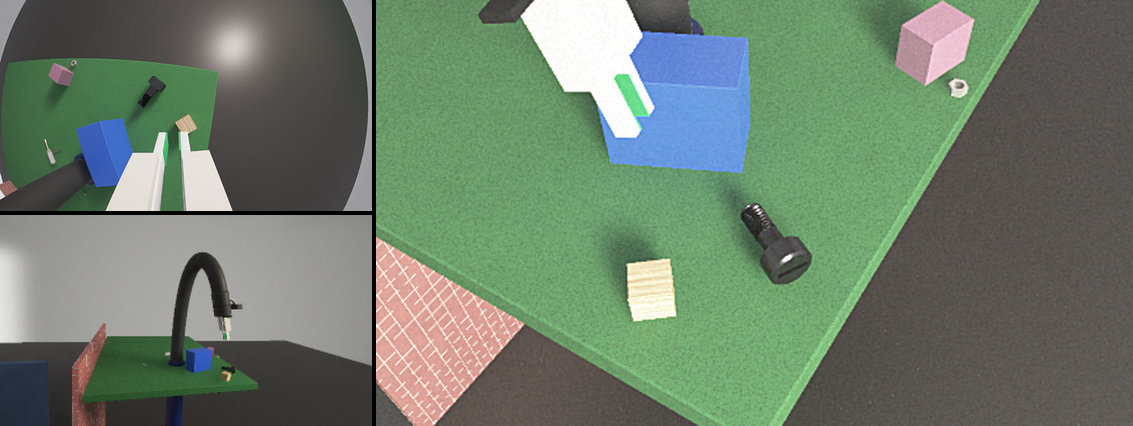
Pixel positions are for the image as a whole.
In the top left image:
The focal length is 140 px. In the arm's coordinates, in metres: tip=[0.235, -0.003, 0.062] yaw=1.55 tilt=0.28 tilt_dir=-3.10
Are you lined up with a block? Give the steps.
Block: pixel (186, 124)
Where the gripper would land: (178, 124)
Offset right in the picture ≈ 0.017 m
Offset up in the picture ≈ -0.001 m
Picture right, in the arm's axes = (cos(yaw), sin(yaw)) = (cos(1.55), sin(1.55)) = (0.021, 1.000)
Picture up, in the arm's axes = (-sin(yaw), cos(yaw)) = (-1.000, 0.021)
Move = offset right × picture right + offset up × picture up = 0.017 × (0.021, 1.000) + (-0.001) × (-1.000, 0.021) = (0.001, 0.017) m
Target = tip + move = (0.235, -0.003) + (0.001, 0.017) = (0.236, 0.014) m
Length of the move = √(0.001² + 0.017²) = 0.017 m
Lined up (within 0.02 m)? 0.017 < 0.02, so yes
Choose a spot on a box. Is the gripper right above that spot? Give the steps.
Box: pixel (105, 150)
Where the gripper would land: (178, 124)
Offset right in the picture ≈ -0.124 m
Offset up in the picture ≈ -0.037 m
Picture right, in the arm's axes = (cos(yaw), sin(yaw)) = (cos(1.55), sin(1.55)) = (0.021, 1.000)
Picture up, in the arm's axes = (-sin(yaw), cos(yaw)) = (-1.000, 0.021)
Move = offset right × picture right + offset up × picture up = -0.124 × (0.021, 1.000) + (-0.037) × (-1.000, 0.021) = (0.034, -0.125) m
Target = tip + move = (0.235, -0.003) + (0.034, -0.125) = (0.269, -0.128) m
Length of the move = √(0.034² + (-0.125)²) = 0.130 m
Lined up (within 0.02 m)? 0.130 ≥ 0.02, so no
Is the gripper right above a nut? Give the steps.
Nut: pixel (73, 62)
Where the gripper would land: (178, 124)
Offset right in the picture ≈ -0.301 m
Offset up in the picture ≈ 0.177 m
Picture right, in the arm's axes = (cos(yaw), sin(yaw)) = (cos(1.55), sin(1.55)) = (0.021, 1.000)
Picture up, in the arm's axes = (-sin(yaw), cos(yaw)) = (-1.000, 0.021)
Move = offset right × picture right + offset up × picture up = -0.301 × (0.021, 1.000) + 0.177 × (-1.000, 0.021) = (-0.183, -0.297) m
Target = tip + move = (0.235, -0.003) + (-0.183, -0.297) = (0.052, -0.300) m
Length of the move = √((-0.183)² + (-0.297)²) = 0.349 m
Lined up (within 0.02 m)? 0.349 ≥ 0.02, so no
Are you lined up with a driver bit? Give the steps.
Driver bit: pixel (56, 151)
Where the gripper would land: (178, 124)
Offset right in the picture ≈ -0.385 m
Offset up in the picture ≈ -0.085 m
Picture right, in the arm's axes = (cos(yaw), sin(yaw)) = (cos(1.55), sin(1.55)) = (0.021, 1.000)
Picture up, in the arm's axes = (-sin(yaw), cos(yaw)) = (-1.000, 0.021)
Move = offset right × picture right + offset up × picture up = -0.385 × (0.021, 1.000) + (-0.085) × (-1.000, 0.021) = (0.077, -0.387) m
Target = tip + move = (0.235, -0.003) + (0.077, -0.387) = (0.312, -0.390) m
Length of the move = √(0.077² + (-0.387)²) = 0.395 m
Lined up (within 0.02 m)? 0.395 ≥ 0.02, so no
